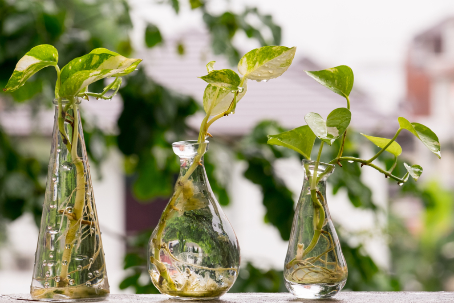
Q: In person, which is bigger, the small teardrop glass vase located at 193,236 or the heart-shaped leaf located at 93,69?
A: The small teardrop glass vase.
Q: What would you say the width of the small teardrop glass vase located at 193,236 is? (in centimetres)
A: Around 7.3 cm.
Q: What would you say the width of the green stem located at 79,194 is? (in centimetres)
A: Around 0.7 cm.
